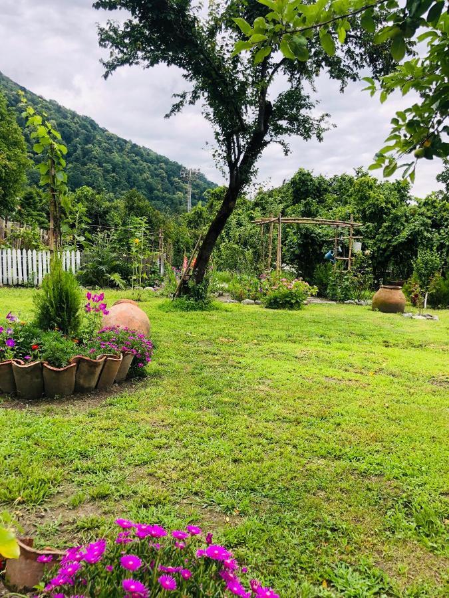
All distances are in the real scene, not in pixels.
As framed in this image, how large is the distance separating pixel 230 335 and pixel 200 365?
1.90 m

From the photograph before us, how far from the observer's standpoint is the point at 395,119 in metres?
1.34

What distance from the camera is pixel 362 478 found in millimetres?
2367

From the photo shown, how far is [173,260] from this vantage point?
17.9 m

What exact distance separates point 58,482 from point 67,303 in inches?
95.7

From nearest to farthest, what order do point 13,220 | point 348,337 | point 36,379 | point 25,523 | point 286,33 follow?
point 286,33
point 25,523
point 36,379
point 348,337
point 13,220

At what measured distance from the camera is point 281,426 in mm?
3037

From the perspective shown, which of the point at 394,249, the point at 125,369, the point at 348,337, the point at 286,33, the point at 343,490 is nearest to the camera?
the point at 286,33

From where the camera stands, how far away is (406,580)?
163 centimetres

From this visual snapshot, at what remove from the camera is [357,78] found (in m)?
8.43

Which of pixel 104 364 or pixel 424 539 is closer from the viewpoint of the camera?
pixel 424 539

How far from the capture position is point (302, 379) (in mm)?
4195

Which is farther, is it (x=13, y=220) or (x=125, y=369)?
(x=13, y=220)

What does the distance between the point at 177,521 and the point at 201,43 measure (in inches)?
327

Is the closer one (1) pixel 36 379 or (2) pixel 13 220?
(1) pixel 36 379

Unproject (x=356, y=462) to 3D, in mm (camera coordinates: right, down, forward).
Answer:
(930, 1147, 2541)

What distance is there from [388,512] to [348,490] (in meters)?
0.24

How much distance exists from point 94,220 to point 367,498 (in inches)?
957

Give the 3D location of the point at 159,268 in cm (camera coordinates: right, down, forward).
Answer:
(-270, -125, 1498)

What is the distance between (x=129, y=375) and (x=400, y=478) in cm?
281

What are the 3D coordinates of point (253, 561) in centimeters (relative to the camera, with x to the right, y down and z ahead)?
(13, 122, 167)

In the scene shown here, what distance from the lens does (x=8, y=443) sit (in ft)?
8.17

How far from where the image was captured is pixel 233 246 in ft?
47.5
